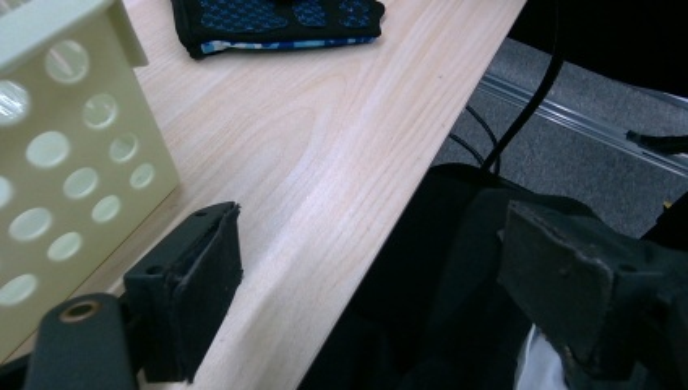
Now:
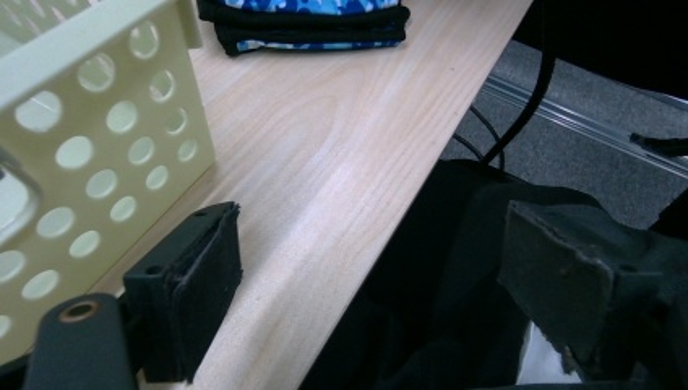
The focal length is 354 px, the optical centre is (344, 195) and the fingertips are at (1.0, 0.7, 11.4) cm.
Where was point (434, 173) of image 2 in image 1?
[419, 191]
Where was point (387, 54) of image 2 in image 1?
[370, 60]
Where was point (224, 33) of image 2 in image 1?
[187, 35]
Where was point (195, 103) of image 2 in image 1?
[147, 125]
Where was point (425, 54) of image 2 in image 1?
[412, 60]
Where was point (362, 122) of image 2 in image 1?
[341, 136]
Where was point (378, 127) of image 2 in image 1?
[359, 142]
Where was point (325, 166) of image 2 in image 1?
[299, 187]
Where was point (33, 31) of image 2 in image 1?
out of view
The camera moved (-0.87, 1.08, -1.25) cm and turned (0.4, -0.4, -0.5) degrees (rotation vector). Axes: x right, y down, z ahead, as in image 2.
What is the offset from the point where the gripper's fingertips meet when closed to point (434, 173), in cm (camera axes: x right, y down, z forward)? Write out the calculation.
Match in image 1: (419, 191)
Lens distortion: small, but the parallax is too slight for a reliable depth
Estimated depth ≈ 30.7 cm
Right of the camera = (x - centre x) × depth / focal length = (434 - 344) × 30.7 / 354 = 7.8 cm
Down from the camera = (y - centre y) × depth / focal length = (173 - 195) × 30.7 / 354 = -1.9 cm
Offset = (right, down, depth) - fingertips = (7.8, -1.9, 30.7) - (1.0, 0.7, 11.4) = (6.8, -2.6, 19.3) cm
Between the fingers? no
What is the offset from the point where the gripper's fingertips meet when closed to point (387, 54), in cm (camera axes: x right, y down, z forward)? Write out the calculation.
Match in image 1: (370, 60)
Lens distortion: small
With the camera's turn undone = (370, 60) rotated by (-0.4, 0.4, 0.5) degrees = (374, 63)
Disparity in x = 374 - 387 = -13 px
Pixels from centre = 374 - 344 = 30 px
Depth = (focal length × move right - pixels from centre × move ahead) / disparity = (354 × (-0.87) - 30 × (-1.25)) / (-13) = (-307.98 - (-37.5)) / (-13) = -270.48 / (-13) = 20.8 cm
Right of the camera = (x - centre x) × depth / focal length = (387 - 344) × 20.8 / 354 = 2.5 cm
Down from the camera = (y - centre y) × depth / focal length = (54 - 195) × 20.8 / 354 = -8.3 cm
Offset = (right, down, depth) - fingertips = (2.5, -8.3, 20.8) - (1.0, 0.7, 11.4) = (1.5, -9.0, 9.4) cm
Between the fingers? no
